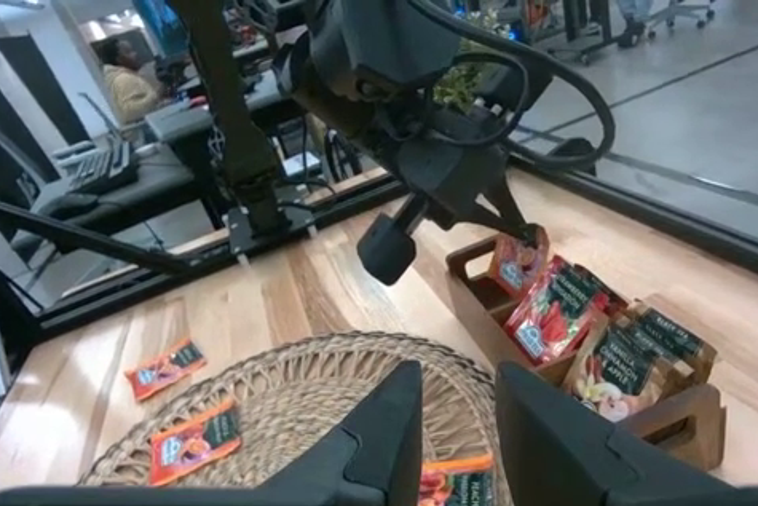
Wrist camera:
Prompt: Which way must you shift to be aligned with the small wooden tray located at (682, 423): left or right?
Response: right

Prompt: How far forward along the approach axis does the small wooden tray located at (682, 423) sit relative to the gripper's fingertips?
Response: about 139 millimetres

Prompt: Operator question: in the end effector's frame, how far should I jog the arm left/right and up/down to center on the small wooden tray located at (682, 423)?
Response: right by 136 millimetres / down by 109 millimetres

